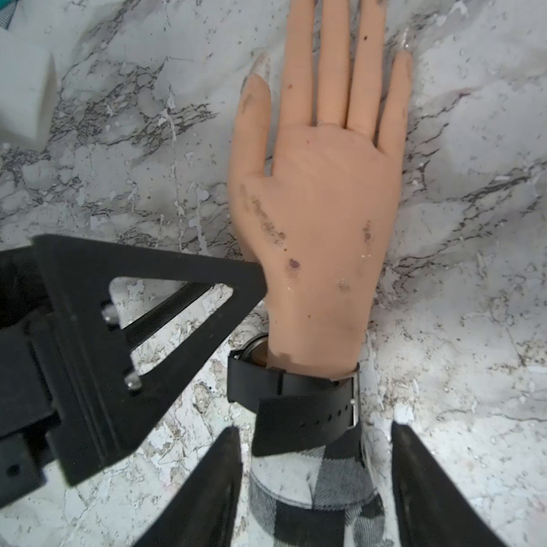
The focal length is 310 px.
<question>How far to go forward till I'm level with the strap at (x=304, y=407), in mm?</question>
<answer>30</answer>
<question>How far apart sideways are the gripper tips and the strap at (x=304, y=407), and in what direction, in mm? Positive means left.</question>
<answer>2</answer>
